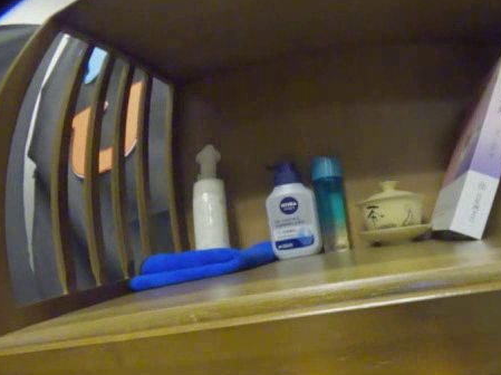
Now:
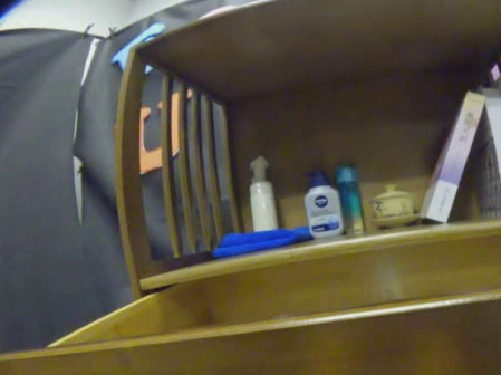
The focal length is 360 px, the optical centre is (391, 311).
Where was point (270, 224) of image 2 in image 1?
[218, 239]
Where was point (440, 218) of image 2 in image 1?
[470, 230]
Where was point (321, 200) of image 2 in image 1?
[289, 204]
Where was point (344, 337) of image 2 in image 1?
moved
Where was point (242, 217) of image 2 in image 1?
[184, 228]
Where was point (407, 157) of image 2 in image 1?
[414, 147]
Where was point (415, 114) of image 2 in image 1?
[426, 91]
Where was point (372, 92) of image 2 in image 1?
[365, 63]
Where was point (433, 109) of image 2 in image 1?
[450, 86]
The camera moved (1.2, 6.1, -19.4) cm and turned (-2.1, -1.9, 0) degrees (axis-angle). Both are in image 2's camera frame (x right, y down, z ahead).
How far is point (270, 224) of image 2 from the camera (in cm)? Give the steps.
Match in image 1: (218, 239)
Lens distortion: too large to triangulate
Depth by eye ≈ 61.6 cm
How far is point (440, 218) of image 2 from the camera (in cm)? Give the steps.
Match in image 1: (470, 230)
Lens distortion: too large to triangulate
Depth by eye ≈ 48.6 cm
